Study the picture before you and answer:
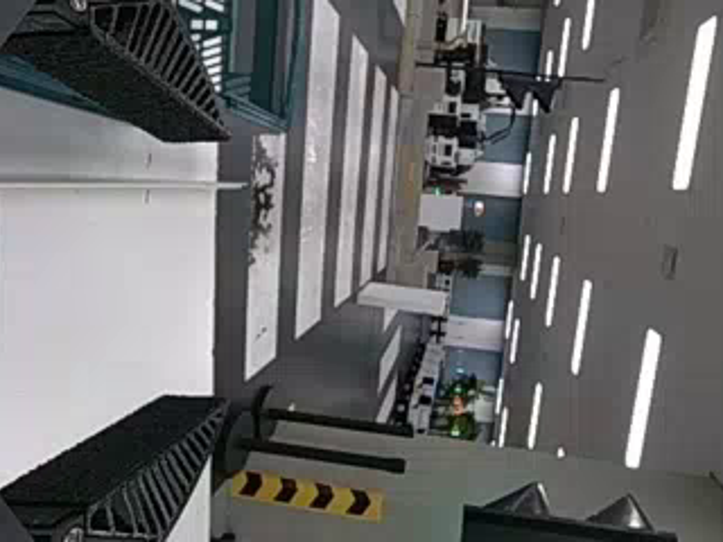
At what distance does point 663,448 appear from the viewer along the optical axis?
11.241 feet

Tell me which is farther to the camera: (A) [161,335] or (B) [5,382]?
(A) [161,335]

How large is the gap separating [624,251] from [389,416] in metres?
5.368

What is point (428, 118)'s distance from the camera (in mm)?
8266

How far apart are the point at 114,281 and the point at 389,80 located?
5.465 metres

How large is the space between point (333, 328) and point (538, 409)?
214.87 inches

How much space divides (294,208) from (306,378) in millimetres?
1324

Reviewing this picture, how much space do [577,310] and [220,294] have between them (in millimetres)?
5585

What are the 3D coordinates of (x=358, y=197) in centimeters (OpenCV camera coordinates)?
(-2.3, -68.6, 459.5)

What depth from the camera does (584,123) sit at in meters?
7.319

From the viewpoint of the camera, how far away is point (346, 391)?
5123 millimetres

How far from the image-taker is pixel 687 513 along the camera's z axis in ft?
7.875

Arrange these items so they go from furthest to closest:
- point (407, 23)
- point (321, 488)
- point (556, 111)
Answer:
1. point (556, 111)
2. point (407, 23)
3. point (321, 488)

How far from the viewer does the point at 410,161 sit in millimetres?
7164

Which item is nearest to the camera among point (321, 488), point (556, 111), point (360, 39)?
point (321, 488)

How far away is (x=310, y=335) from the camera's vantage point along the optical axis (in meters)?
3.683

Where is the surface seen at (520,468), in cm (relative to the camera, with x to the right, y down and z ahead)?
(93.3, 116.0, 279.4)

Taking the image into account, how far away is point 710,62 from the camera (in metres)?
3.322

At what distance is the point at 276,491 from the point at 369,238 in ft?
10.580

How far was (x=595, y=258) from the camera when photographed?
5924 millimetres

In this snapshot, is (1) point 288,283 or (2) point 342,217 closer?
(1) point 288,283

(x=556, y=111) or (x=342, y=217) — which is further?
(x=556, y=111)

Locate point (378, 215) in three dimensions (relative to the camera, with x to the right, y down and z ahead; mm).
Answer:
(206, -641, 5681)
